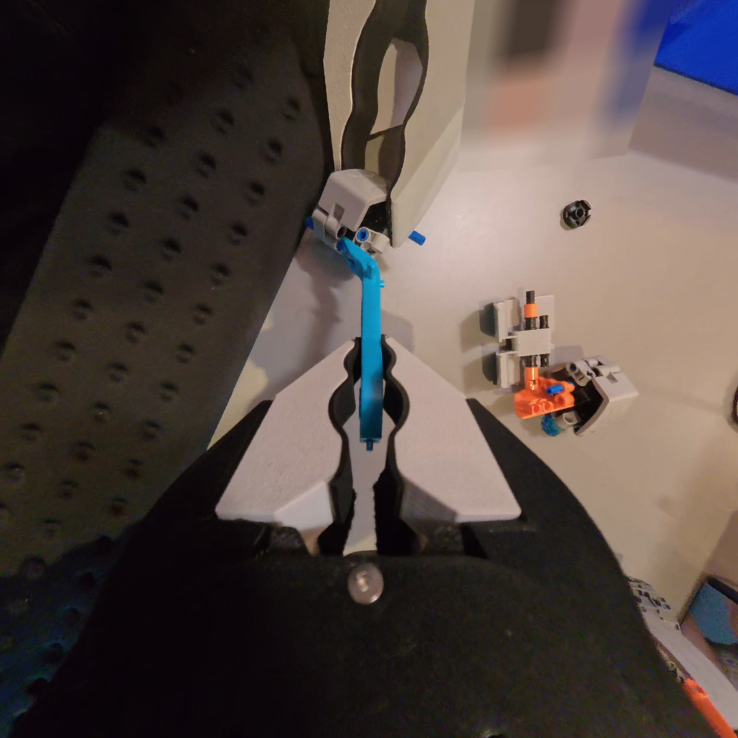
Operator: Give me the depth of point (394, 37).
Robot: 13.8 cm
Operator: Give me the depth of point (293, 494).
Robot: 6.7 cm
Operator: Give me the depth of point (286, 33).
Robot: 14.3 cm
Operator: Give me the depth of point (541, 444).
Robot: 21.7 cm
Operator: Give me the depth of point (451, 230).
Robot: 18.8 cm
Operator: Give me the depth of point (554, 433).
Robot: 21.3 cm
